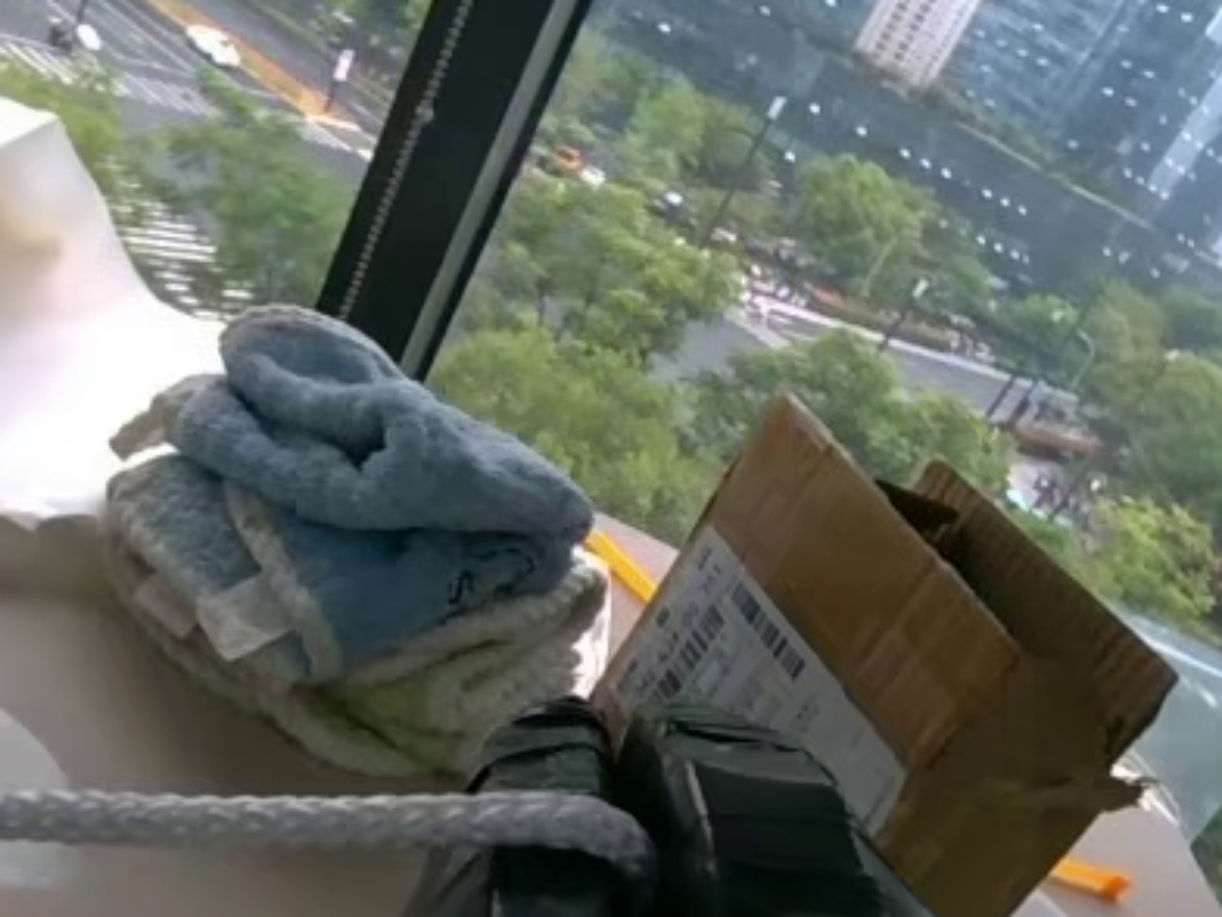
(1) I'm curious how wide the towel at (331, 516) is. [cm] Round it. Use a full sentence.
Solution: A gripper closing on the towel at (331, 516) needs an opening of about 9 cm.
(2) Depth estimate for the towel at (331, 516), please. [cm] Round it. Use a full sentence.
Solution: In camera coordinates, the towel at (331, 516) has a depth of 32 cm.
